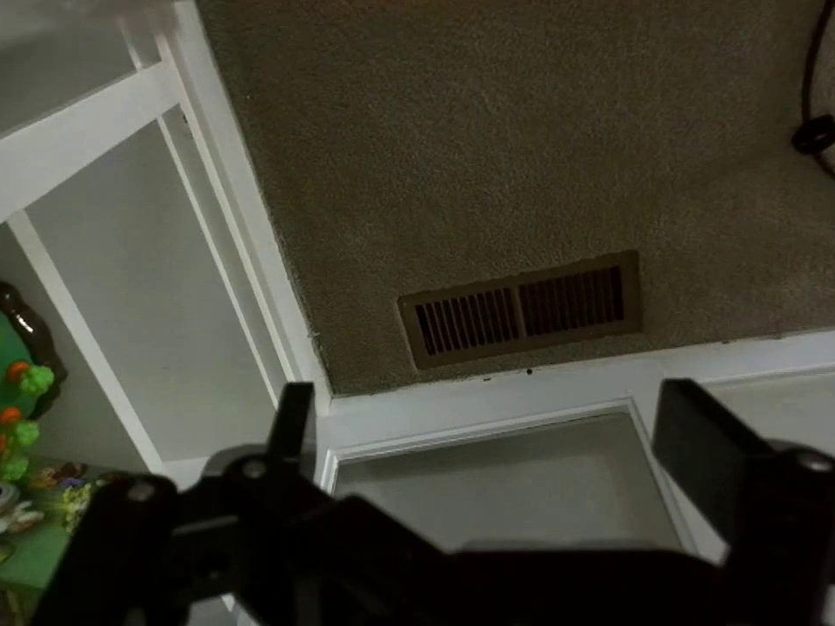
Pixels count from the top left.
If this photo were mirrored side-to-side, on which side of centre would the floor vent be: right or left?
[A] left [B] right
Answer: [A]
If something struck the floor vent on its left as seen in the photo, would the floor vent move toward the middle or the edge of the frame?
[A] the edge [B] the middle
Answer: [A]
